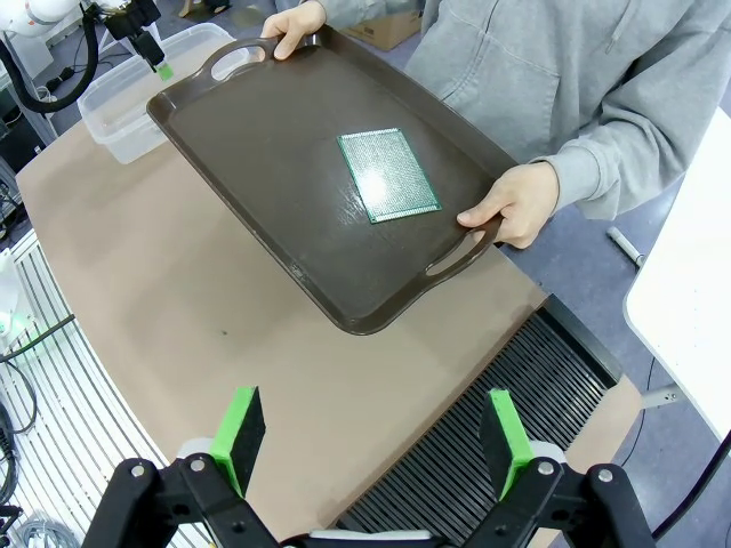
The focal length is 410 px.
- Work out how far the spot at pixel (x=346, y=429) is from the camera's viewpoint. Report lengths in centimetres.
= 53.2
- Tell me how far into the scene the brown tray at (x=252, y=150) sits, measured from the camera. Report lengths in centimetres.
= 46.9
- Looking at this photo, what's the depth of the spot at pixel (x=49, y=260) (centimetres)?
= 58.0
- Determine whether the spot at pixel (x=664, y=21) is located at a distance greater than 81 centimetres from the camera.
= no
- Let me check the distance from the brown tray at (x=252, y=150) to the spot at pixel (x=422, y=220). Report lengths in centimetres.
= 22.1
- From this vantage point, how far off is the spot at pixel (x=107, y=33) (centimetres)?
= 189.2
